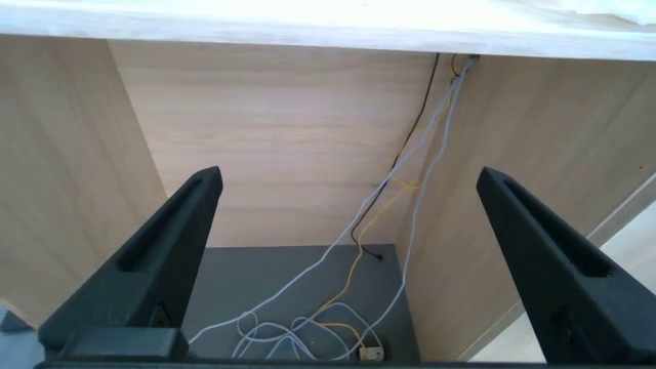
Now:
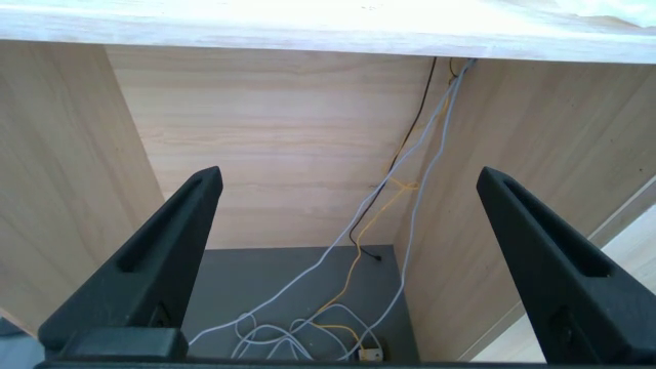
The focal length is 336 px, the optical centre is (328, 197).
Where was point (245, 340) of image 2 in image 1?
[247, 338]
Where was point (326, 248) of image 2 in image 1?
[327, 247]
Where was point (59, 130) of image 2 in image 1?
[65, 127]
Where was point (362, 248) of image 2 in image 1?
[363, 247]
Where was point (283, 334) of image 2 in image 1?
[284, 332]
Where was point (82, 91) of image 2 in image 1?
[87, 88]
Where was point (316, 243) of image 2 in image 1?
[317, 242]
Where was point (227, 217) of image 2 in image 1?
[229, 215]
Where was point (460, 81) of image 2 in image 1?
[462, 80]
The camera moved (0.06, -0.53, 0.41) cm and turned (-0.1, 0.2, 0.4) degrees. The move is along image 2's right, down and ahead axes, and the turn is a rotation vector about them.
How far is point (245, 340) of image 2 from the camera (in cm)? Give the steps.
In image 1: (247, 338)
Lens distortion: small
Corrected for the turn = (247, 338) rotated by (0.1, -0.2, -0.4) degrees = (247, 338)
Shift in x = 247 - 245 = 2 px, too small to triangulate
Estimated depth: about 93.2 cm
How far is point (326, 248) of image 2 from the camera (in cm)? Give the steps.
In image 1: (327, 247)
Lens distortion: small
Corrected for the turn = (327, 247) rotated by (0.1, -0.2, -0.4) degrees = (326, 246)
Shift in y = 246 - 248 = -2 px, too small to triangulate
Estimated depth: about 112.4 cm
